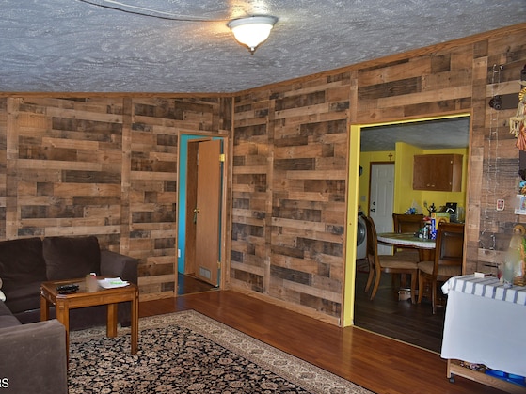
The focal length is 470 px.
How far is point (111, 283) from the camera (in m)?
3.982
